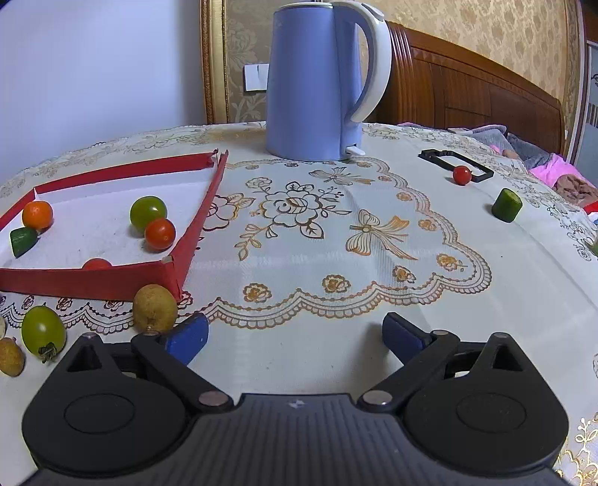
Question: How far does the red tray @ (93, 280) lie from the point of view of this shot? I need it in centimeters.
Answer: 14.6

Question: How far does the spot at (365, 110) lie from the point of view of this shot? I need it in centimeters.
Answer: 31.3

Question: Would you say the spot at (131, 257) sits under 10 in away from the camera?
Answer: Yep

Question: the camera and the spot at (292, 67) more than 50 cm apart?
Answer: Nope

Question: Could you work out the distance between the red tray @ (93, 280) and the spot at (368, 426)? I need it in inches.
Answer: 7.0

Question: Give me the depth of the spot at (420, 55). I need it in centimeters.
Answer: 78.3

